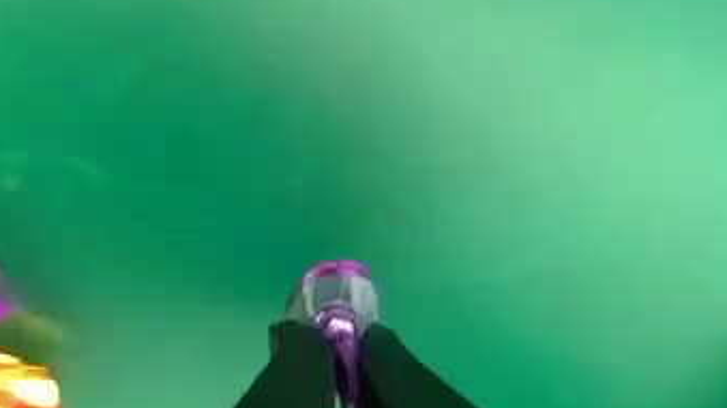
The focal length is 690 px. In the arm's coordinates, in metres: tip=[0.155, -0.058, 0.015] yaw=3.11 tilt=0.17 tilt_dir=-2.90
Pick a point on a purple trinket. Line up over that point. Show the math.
Purple trinket: at (333, 301)
Spot straight below the gripper: (324, 317)
Offset right in the image ~ -0.001 m
Offset up in the image ~ 0.008 m
Image right, in the arm's axes = (cos(yaw), sin(yaw)) = (cos(3.11), sin(3.11)) = (-1.000, 0.032)
Image up, in the arm's axes = (-sin(yaw), cos(yaw)) = (-0.032, -1.000)
Move = offset right * image right + offset up * image up = -0.001 * (-1.000, 0.032) + 0.008 * (-0.032, -1.000) = (0.001, -0.008) m
Target = tip + move = (0.155, -0.058) + (0.001, -0.008) = (0.156, -0.066) m
Length of the move = sqrt(0.001**2 + (-0.008)**2) = 0.008 m
Lined up before the move (within 0.02 m)? 0.008 < 0.02, so yes
